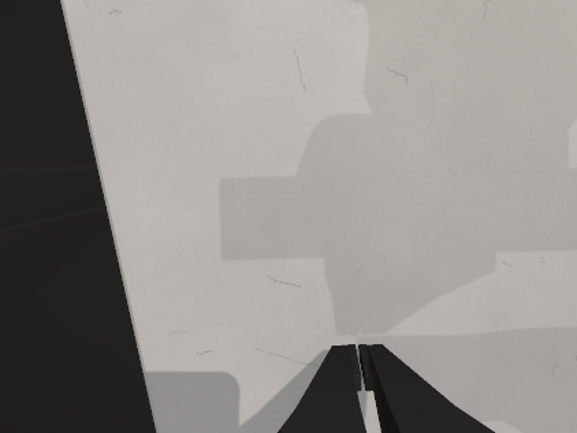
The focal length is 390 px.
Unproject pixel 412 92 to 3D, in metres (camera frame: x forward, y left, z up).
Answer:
(0.115, -0.038, 0.038)

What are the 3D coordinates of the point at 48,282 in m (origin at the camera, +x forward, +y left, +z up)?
(1.133, 0.646, -0.174)

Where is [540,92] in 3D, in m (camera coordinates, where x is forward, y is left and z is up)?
(0.113, -0.078, 0.038)

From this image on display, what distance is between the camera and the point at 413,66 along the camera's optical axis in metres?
0.114

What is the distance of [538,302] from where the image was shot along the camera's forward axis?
12.2 centimetres

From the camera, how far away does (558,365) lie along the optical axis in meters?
0.124

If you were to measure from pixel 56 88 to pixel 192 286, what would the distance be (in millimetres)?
1147

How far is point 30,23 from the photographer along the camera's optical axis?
1037 millimetres

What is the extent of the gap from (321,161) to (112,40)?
0.241 feet

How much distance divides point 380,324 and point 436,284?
0.022 m

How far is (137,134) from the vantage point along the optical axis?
0.124 m

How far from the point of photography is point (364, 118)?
0.118 metres

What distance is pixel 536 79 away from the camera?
112mm

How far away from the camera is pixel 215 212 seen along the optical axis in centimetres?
12.5

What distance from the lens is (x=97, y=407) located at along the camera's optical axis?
3.854 ft
